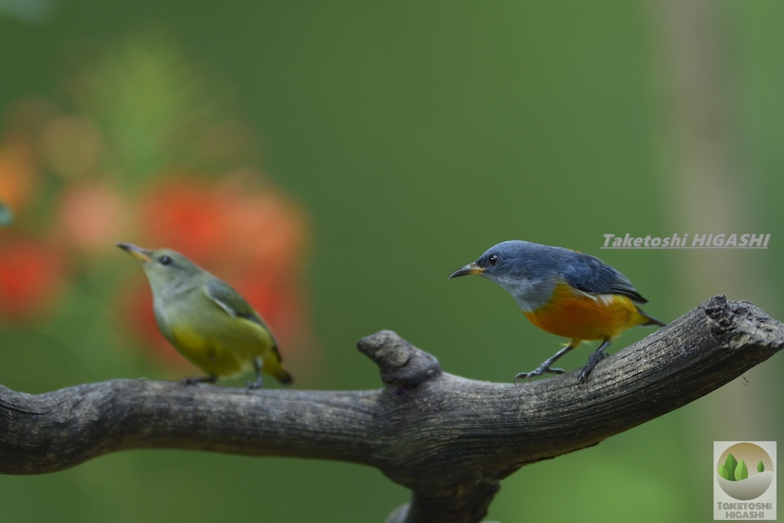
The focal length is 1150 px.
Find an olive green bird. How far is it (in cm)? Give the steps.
Pixel: (207, 320)
Endpoints: (118, 243), (287, 384)
Size in pixels = sqrt((287 - 118)^2 + (384 - 243)^2) = 220 px
Actual size: about 9.4 cm
Depth = focal length * actual size / size in pixels = 1150 * 9.4 / 220 = 49.1 cm
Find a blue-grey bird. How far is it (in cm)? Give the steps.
Pixel: (563, 295)
Endpoints: (482, 256), (662, 326)
Size in pixels = sqrt((662 - 482)^2 + (326 - 256)^2) = 193 px
Actual size: about 6.5 cm
Depth = focal length * actual size / size in pixels = 1150 * 6.5 / 193 = 38.7 cm
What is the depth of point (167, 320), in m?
0.486
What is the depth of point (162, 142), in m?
0.556
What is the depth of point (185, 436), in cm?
44.0
